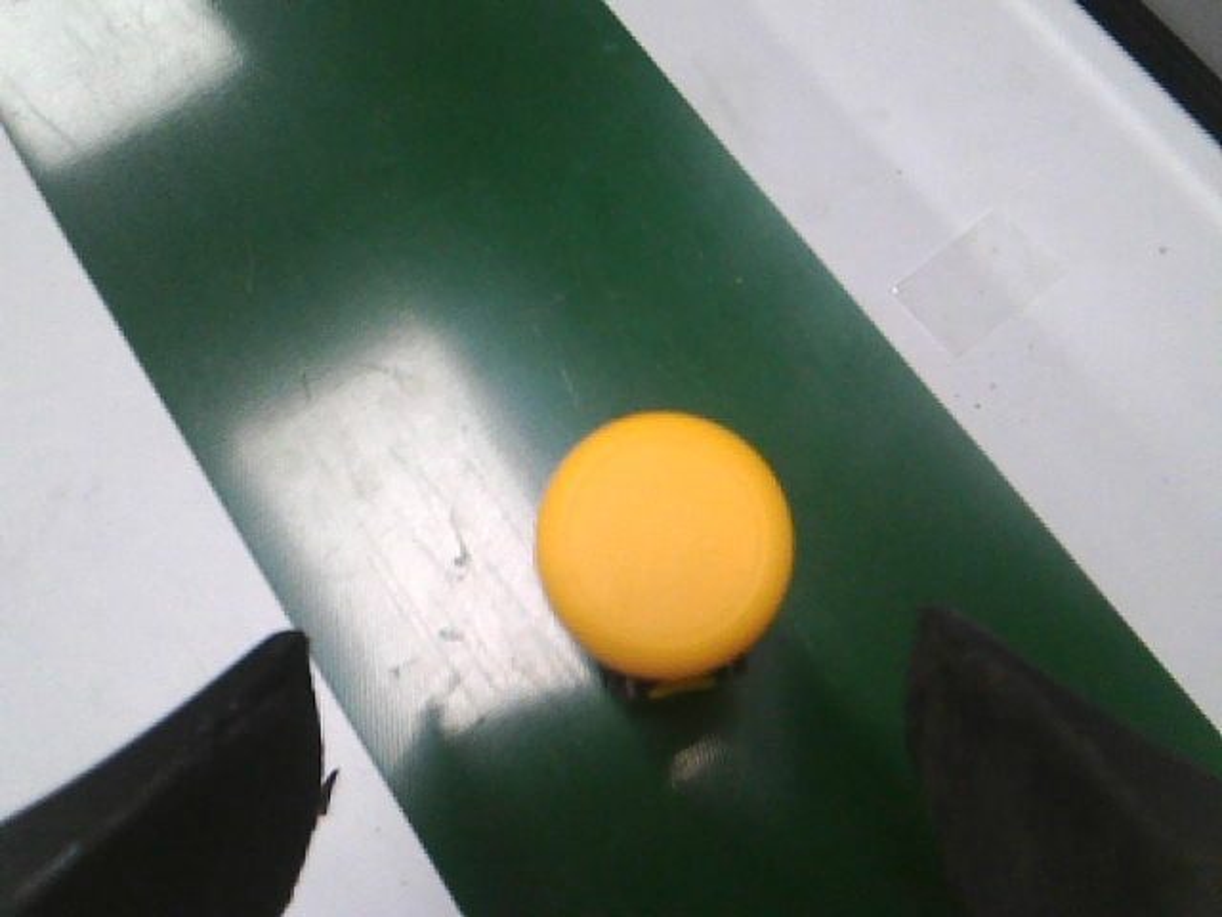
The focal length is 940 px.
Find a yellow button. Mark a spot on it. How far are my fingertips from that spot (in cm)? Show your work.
Where the fingertips would meet: at (629, 694), depth ≈ 11.7 cm
Yellow button: at (663, 553), depth ≈ 13.3 cm
Forward = object depth - fingertip depth = 13.3 - 11.7 = 1.6 cm
Right of the fingertips ≈ 0.5 cm
Down from the fingertips ≈ -1.5 cm
Distance = √(forward² + right² + down²) = √(1.6² + 0.5² + (-1.5)²) = 2.2 cm
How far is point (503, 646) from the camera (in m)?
0.202
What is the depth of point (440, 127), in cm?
23.9
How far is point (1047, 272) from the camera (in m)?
0.302
